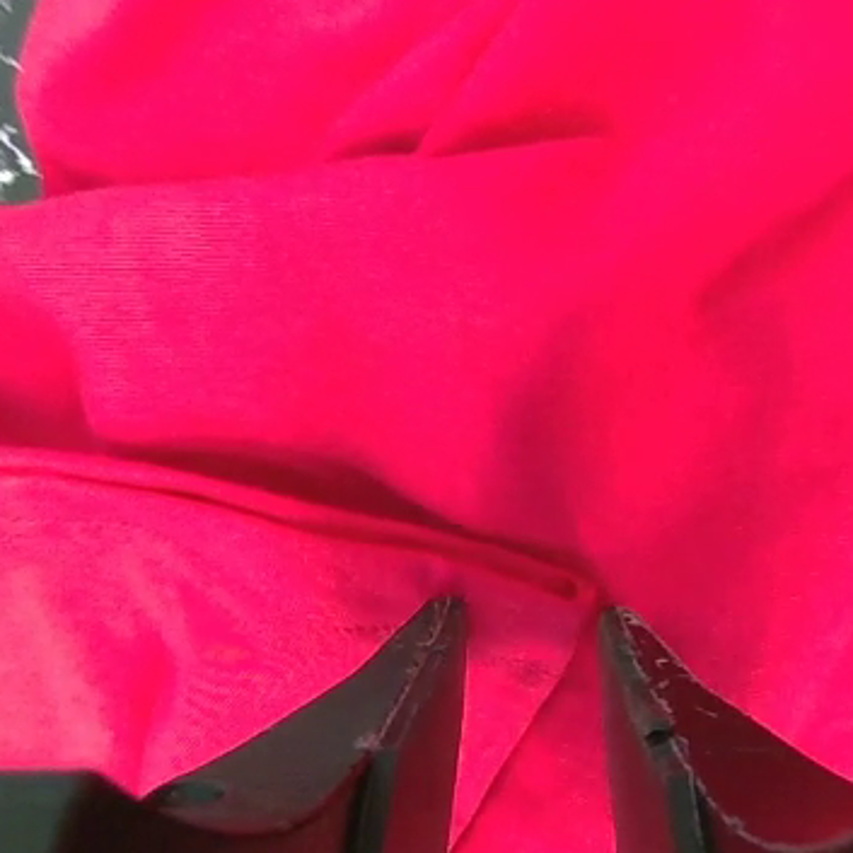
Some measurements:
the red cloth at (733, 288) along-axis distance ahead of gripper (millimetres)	28
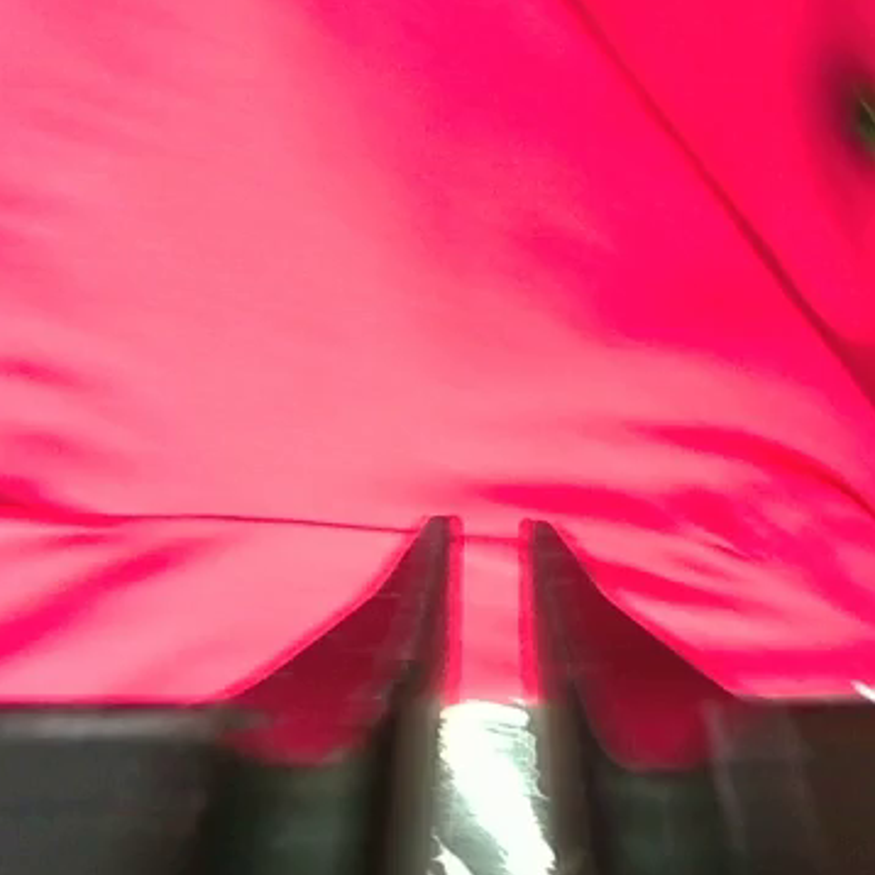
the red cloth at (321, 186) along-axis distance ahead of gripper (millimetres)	83
